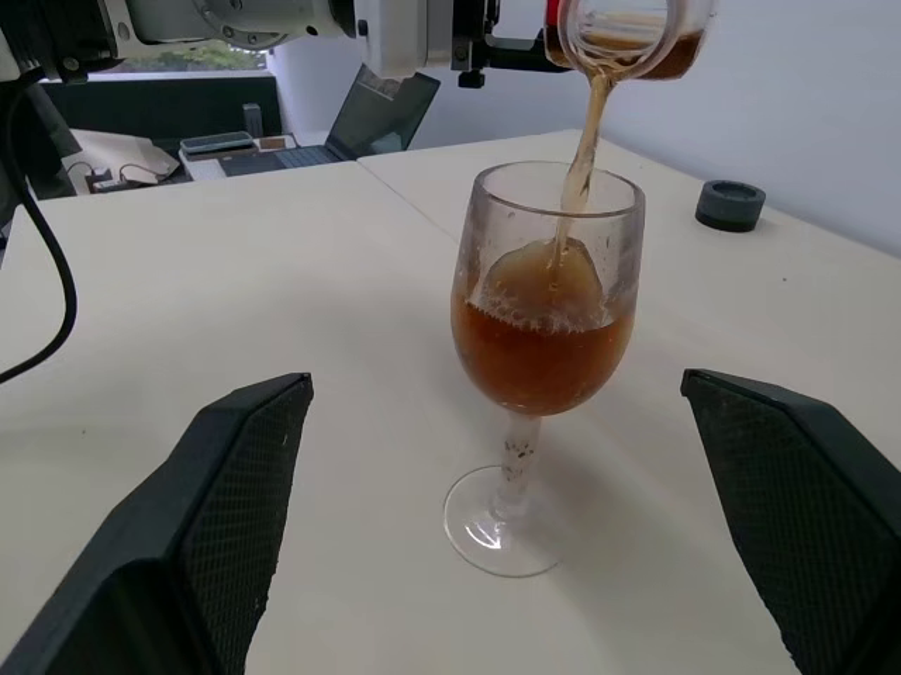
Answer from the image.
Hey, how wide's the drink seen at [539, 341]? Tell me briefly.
Width-wise, the drink seen at [539, 341] comes in at 2.4 inches.
